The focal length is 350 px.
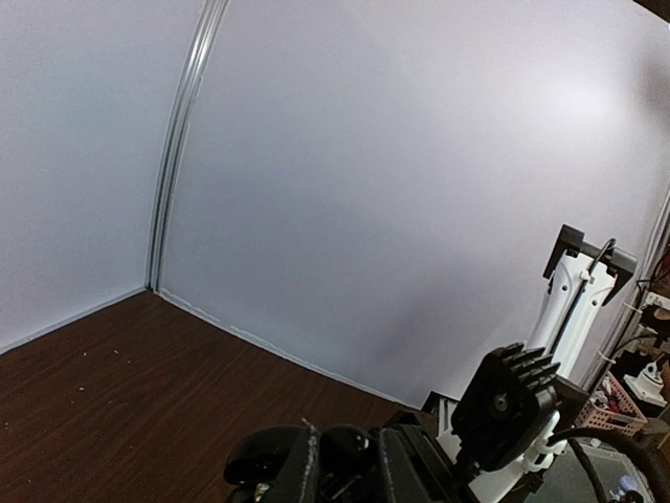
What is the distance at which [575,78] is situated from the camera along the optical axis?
0.496 m

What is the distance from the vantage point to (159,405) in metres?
0.453

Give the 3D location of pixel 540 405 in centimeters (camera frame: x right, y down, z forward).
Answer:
(6.9, 5.0, 10.4)

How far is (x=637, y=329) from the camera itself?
0.527m

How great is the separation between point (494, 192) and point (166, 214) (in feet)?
2.307

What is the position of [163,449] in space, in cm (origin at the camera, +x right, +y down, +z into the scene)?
(-24.0, 24.8, 38.3)

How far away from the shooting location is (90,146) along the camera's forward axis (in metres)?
0.495

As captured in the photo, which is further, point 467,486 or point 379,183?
point 379,183

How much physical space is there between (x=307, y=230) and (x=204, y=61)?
17.81 inches

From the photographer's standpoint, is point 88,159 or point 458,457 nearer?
point 458,457

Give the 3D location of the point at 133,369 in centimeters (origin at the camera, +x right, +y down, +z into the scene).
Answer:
(-35.1, 17.8, 49.7)

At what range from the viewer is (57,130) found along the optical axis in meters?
0.413

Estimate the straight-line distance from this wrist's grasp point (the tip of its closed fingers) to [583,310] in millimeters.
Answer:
286

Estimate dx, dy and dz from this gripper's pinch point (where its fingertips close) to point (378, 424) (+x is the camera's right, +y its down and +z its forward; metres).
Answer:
(0.059, 0.230, 0.476)

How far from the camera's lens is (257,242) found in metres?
0.714

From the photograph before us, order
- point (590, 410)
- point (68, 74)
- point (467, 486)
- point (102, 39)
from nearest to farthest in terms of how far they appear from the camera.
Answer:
point (467, 486) < point (68, 74) < point (102, 39) < point (590, 410)

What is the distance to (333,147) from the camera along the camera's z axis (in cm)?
63.7

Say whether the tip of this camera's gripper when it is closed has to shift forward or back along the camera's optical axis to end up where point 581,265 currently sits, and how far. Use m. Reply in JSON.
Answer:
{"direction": "forward", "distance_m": 0.200}

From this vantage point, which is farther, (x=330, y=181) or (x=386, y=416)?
(x=330, y=181)

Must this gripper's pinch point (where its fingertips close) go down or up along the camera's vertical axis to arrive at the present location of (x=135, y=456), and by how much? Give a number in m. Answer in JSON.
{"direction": "down", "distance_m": 0.196}

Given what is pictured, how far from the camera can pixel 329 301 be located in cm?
70.3

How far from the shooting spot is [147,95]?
581 millimetres

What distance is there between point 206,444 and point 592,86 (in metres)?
0.878

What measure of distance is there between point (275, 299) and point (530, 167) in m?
0.566

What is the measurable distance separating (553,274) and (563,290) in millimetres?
26

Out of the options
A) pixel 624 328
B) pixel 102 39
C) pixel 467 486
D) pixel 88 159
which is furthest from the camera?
pixel 624 328

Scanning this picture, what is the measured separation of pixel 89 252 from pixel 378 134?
23.80 inches
